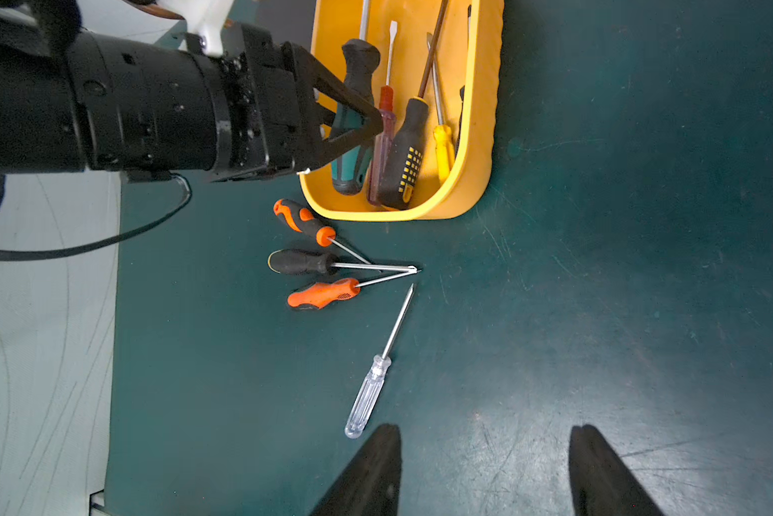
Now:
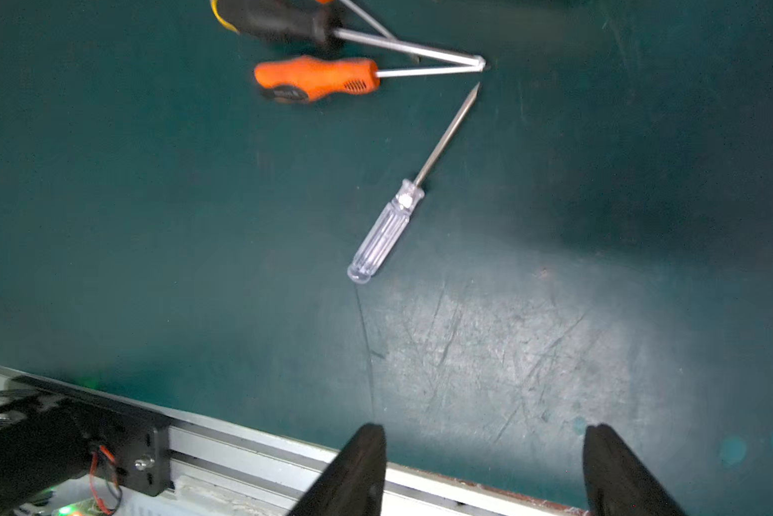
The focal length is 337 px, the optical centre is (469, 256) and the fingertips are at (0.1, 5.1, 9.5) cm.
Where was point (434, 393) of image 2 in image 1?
out of view
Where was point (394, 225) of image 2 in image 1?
[372, 389]
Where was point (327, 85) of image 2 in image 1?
[328, 299]
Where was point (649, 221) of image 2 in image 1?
[539, 366]
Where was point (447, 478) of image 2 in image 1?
out of view
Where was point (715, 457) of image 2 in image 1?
out of view
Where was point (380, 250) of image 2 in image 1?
[365, 410]
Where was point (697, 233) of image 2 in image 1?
[576, 373]
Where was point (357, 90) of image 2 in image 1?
[345, 298]
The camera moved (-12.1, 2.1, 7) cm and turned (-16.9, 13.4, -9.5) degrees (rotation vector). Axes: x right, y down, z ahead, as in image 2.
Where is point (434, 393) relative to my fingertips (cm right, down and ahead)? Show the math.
In image 1: out of view, so can't triangulate
Depth ≈ 24.1 cm
Right of the camera ≈ -2.6 cm
Down from the camera ≈ 9.1 cm
From the fingertips = (right, down, depth) - fingertips = (-2.6, 9.1, 24.1) - (0.1, 5.1, 9.5) = (-2.7, 4.0, 14.6) cm
Between the fingers? no
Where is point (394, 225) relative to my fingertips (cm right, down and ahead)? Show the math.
In image 1: (372, 389)
Lens distortion: small
Corrected for the turn = (372, 389) rotated by (16.9, -13.4, 9.5) degrees = (274, 266)
Parallax in x = 274 - 394 = -120 px
Pixels from centre = 274 - 469 = -195 px
Depth = (focal length × move right - pixels from centre × move ahead) / parallax = (337 × (-12.1) - (-195) × 7) / (-120) = (-4077.7 - (-1365)) / (-120) = -2712.7 / (-120) = 22.6 cm
Right of the camera ≈ -5.1 cm
Down from the camera ≈ -1.9 cm
From the fingertips = (right, down, depth) - fingertips = (-5.1, -1.9, 22.6) - (0.1, 5.1, 9.5) = (-5.2, -7.0, 13.1) cm
Between the fingers? no
